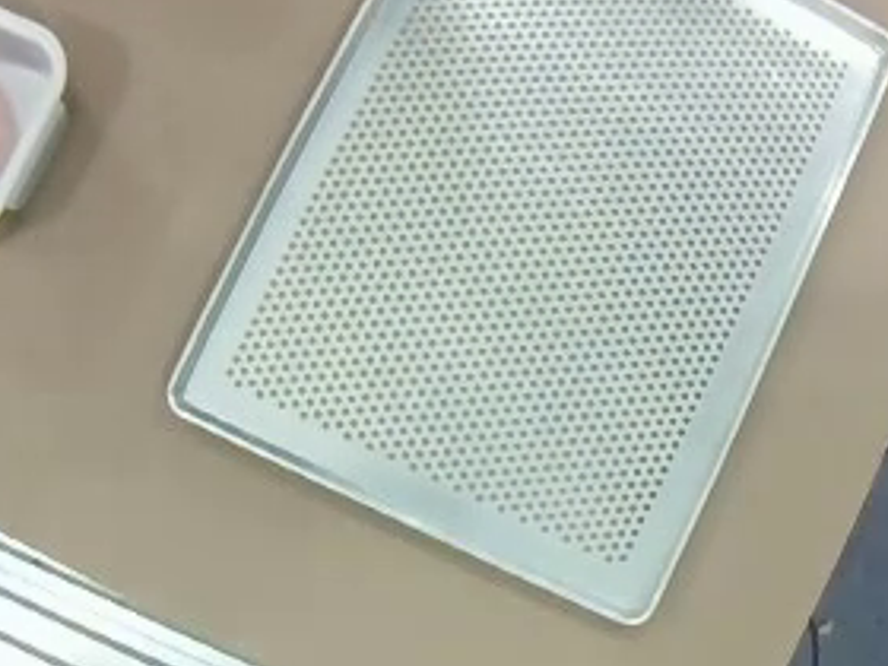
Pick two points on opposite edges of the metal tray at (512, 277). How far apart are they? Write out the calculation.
Actual size ≈ 30.6 cm
Opposite edges: (308, 108), (774, 333)
Size in pixels = √((774 - 308)² + (333 - 108)²) = 517 px
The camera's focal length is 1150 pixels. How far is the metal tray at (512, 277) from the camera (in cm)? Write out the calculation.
Distance = focal length · actual size / size in pixels = 1150 · 30.6 / 517 = 68.1 cm
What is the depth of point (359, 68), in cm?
64.8
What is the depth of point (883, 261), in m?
0.685
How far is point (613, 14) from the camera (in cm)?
66.5
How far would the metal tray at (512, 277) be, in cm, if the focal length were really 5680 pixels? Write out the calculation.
Distance = focal length · actual size / size in pixels = 5680 · 30.6 / 517 = 336.2 cm
